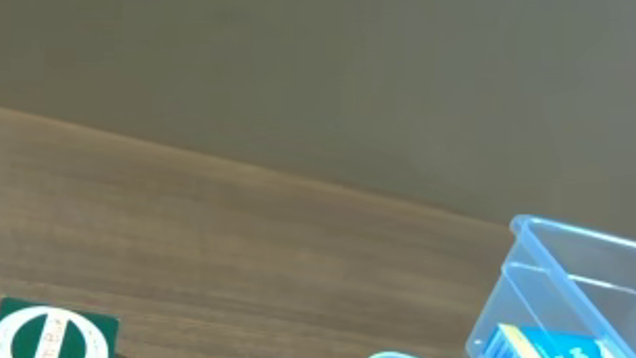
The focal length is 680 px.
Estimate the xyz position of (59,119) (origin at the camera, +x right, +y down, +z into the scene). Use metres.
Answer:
(-0.231, -0.054, 0.582)

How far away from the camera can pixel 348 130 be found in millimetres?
632

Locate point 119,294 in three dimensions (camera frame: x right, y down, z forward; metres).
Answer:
(-0.121, 0.070, 0.396)

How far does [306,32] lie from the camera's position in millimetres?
584

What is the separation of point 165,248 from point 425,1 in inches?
11.89

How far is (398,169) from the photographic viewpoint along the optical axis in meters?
0.660

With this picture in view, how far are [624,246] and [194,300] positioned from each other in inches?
11.14

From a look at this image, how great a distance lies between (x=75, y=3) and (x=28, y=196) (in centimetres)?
17.8

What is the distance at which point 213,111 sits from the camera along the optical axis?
603 mm

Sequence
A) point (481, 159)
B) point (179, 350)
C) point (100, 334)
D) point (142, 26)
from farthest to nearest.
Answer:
point (481, 159)
point (142, 26)
point (179, 350)
point (100, 334)

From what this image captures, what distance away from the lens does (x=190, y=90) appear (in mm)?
591

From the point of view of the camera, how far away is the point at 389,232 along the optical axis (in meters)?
0.605

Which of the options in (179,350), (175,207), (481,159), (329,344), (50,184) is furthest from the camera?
(481,159)

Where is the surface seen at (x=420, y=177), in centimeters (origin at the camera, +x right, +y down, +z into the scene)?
(9.5, 0.0, 66.8)

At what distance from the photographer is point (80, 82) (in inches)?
22.43

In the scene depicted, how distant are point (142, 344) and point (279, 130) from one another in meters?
0.298

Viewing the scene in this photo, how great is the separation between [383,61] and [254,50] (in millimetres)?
112

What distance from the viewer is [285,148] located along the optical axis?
63.1 cm

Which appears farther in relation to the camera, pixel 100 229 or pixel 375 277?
pixel 375 277

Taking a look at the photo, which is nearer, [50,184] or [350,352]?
[350,352]

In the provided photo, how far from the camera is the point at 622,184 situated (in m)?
0.705

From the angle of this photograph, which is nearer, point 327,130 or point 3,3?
point 3,3

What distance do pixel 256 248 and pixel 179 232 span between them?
0.193 feet
